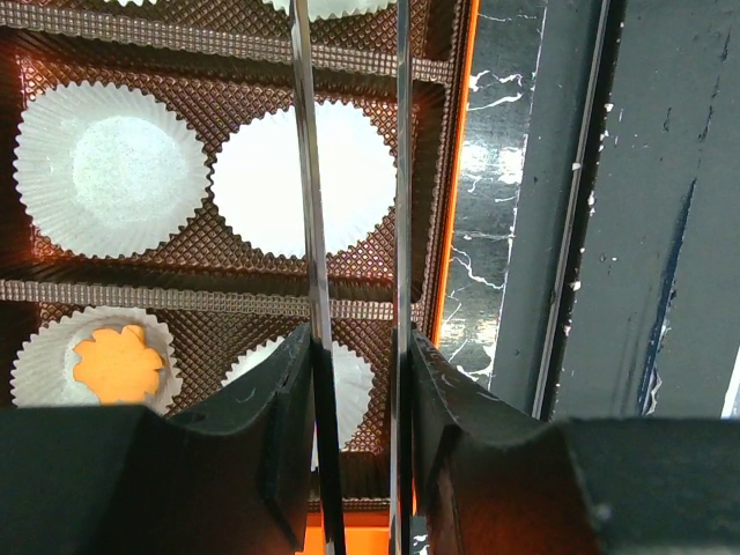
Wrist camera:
How far off is the surface at (142, 500) from whoever took this picture? Use centimeters. Just the number. Answer: 3.7
Depth estimate for the surface at (540, 250), please. Use centimeters. Just the number. Answer: 27.1
Depth estimate for the surface at (169, 303), please. Use centimeters. Just the number. Answer: 19.1
